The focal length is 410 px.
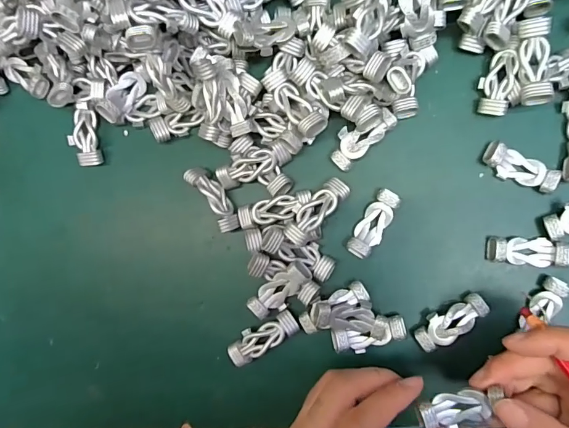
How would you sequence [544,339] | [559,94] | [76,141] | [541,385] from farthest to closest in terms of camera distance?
[76,141], [559,94], [541,385], [544,339]

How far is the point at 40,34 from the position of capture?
0.788 ft

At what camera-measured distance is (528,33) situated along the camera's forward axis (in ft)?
0.713

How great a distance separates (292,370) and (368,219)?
10.3 centimetres

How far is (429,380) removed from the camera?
0.241 metres

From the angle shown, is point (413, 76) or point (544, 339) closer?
point (544, 339)

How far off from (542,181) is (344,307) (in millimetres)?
132

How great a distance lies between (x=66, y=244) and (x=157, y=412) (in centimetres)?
12.5

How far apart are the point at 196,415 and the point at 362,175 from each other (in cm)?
18.4

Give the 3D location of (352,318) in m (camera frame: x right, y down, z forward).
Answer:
(0.040, 0.061, 0.239)

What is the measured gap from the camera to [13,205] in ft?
0.936

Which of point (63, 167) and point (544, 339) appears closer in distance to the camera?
point (544, 339)

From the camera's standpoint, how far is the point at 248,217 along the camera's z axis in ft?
0.821

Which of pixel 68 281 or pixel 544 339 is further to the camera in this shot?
pixel 68 281

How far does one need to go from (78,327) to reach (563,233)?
0.304 m

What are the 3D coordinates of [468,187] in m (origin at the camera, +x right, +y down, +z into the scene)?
(0.109, -0.015, 0.239)

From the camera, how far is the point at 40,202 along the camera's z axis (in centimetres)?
28.3

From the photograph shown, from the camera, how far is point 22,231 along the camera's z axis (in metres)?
0.284

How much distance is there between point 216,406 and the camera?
0.260m

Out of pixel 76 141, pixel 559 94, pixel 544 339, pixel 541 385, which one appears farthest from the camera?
pixel 76 141

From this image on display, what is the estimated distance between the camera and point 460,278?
239 millimetres

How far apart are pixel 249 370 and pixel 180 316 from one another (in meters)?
0.058

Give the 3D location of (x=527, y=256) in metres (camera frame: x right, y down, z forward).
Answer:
(0.139, 0.024, 0.229)
